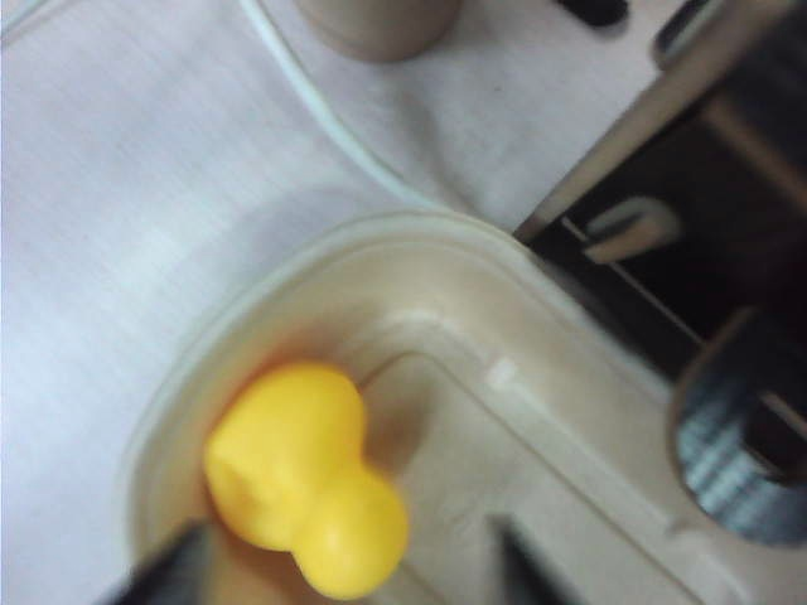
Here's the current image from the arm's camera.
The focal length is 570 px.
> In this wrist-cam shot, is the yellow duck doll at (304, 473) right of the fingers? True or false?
false
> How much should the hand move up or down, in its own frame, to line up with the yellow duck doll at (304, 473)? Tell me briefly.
Shift 2 centimeters down.
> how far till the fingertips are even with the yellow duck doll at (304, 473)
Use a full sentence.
The forward offset of the yellow duck doll at (304, 473) from the gripper's fingertips along the tool axis is 3 centimeters.
